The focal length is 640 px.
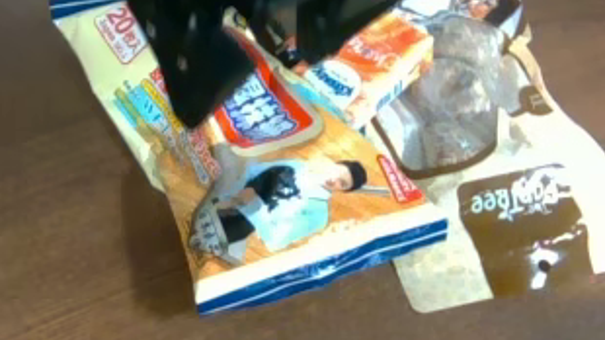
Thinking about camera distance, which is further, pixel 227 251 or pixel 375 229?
pixel 375 229

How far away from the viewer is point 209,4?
0.242 meters

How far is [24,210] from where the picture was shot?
0.998 feet

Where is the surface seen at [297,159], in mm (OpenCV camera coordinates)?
(-4, -5, 333)

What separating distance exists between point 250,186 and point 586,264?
0.665 feet

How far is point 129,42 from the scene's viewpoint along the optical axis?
361 millimetres

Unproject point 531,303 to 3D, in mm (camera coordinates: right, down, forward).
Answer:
(128, 76, 372)

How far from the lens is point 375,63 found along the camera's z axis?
38.8 centimetres

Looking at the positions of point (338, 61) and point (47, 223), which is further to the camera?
point (338, 61)

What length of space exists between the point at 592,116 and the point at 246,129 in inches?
11.31

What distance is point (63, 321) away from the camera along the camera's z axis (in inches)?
10.91

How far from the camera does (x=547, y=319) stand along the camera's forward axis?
1.211 feet

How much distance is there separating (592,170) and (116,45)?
28.9cm

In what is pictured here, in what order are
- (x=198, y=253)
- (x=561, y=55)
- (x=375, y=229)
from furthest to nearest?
(x=561, y=55), (x=375, y=229), (x=198, y=253)

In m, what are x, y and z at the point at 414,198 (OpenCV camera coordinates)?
(0.057, 0.015, 0.343)

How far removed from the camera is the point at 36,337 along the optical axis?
26.9 centimetres

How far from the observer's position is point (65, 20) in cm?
37.5

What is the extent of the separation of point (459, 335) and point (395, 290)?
0.040m

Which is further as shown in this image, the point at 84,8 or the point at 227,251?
the point at 84,8

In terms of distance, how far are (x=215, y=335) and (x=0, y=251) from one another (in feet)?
0.366

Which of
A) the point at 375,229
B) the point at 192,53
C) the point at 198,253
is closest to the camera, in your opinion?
the point at 192,53

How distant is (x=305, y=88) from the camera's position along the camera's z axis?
1.186 feet

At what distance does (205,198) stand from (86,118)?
98 millimetres
